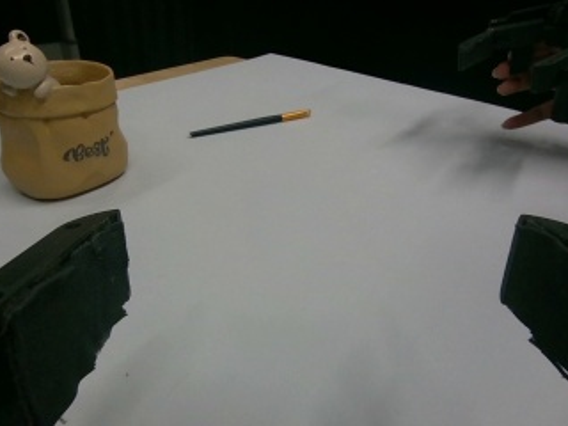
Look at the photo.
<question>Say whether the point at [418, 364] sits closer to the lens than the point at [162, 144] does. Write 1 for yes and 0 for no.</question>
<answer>1</answer>
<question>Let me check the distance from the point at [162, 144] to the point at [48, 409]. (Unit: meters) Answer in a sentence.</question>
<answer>My estimate is 0.322 meters.</answer>
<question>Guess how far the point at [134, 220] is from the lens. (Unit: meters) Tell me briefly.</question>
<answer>Roughly 0.260 meters.</answer>
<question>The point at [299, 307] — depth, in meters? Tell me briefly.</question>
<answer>Approximately 0.210 meters.</answer>
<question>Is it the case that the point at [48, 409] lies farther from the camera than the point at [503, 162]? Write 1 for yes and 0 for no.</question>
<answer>0</answer>
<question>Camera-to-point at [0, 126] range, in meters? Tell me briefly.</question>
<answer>About 0.248 meters.</answer>
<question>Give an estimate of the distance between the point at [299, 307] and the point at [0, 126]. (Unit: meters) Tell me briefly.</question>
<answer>Somewhere around 0.225 meters.</answer>
